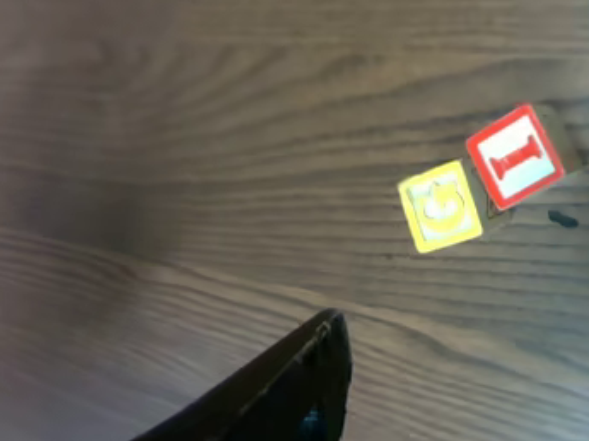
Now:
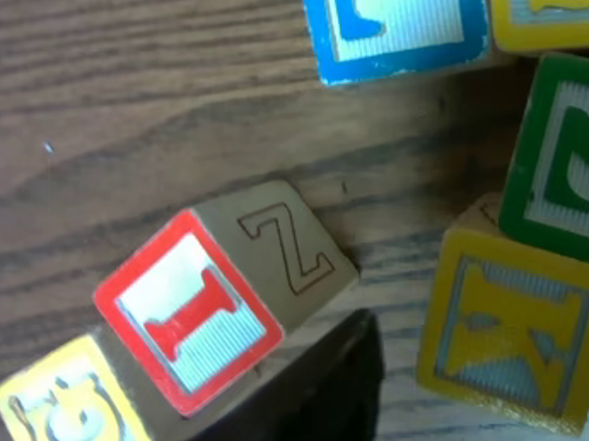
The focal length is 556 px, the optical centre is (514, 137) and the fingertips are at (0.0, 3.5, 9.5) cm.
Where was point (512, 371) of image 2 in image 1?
out of view
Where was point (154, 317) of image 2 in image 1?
[495, 156]
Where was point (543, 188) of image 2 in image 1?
out of view
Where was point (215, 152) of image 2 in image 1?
[514, 85]
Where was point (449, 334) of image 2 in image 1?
out of view
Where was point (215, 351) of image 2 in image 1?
[524, 178]
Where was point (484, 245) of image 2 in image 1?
out of view
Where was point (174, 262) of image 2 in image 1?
[513, 129]
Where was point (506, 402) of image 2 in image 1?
out of view
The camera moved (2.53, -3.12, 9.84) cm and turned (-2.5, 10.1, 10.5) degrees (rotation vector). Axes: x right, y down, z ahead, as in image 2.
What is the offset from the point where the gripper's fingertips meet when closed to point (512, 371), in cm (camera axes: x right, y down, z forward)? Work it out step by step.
In image 1: out of view, so can't triangulate
Depth ≈ 9.1 cm
Right of the camera = (x − centre x) × depth / focal length = (512 − 514) × 9.1 / 556 = 0.0 cm
Down from the camera = (y − centre y) × depth / focal length = (371 − 137) × 9.1 / 556 = 3.8 cm
Offset = (right, down, depth) − fingertips = (0.0, 3.8, 9.1) − (0.0, 3.5, 9.5) = (0.0, 0.3, -0.4) cm
Between the fingers? yes
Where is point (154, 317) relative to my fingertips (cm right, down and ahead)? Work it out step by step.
In image 1: (495, 156)
Lens distortion: small
Corrected for the turn = (495, 156) rotated by (2.5, -10.1, -10.5) degrees = (397, 144)
Parallax in x = 397 − 154 = 243 px
Pixels from centre = 397 − 514 = -117 px
Depth = (focal length × move right − pixels from centre × move ahead) / parallax = (556 × 2.53 − (-117) × 9.84) / 243 = (1406.68 − (-1151.28)) / 243 = 2557.96 / 243 = 10.5 cm
Right of the camera = (x − centre x) × depth / focal length = (154 − 514) × 10.5 / 556 = -6.8 cm
Down from the camera = (y − centre y) × depth / focal length = (317 − 137) × 10.5 / 556 = 3.4 cm
Offset = (right, down, depth) − fingertips = (-6.8, 3.4, 10.5) − (0.0, 3.5, 9.5) = (-6.8, -0.1, 1.0) cm
Between the fingers? no
